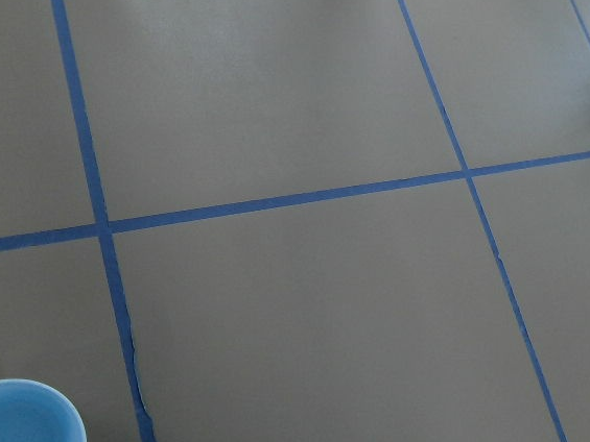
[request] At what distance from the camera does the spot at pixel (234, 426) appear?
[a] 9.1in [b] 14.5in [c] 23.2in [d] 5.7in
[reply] b
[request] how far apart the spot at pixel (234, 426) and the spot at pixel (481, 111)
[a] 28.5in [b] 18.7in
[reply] b
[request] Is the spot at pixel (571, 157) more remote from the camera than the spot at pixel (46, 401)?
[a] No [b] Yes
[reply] b
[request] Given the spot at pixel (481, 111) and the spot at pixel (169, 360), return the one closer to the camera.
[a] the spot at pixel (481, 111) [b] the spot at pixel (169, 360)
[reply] b
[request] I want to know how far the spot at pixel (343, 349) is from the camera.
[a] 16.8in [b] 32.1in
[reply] a
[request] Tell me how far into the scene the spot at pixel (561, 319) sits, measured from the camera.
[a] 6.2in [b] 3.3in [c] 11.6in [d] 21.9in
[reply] d
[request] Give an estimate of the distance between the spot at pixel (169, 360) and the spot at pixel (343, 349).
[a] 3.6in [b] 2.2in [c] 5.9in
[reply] c
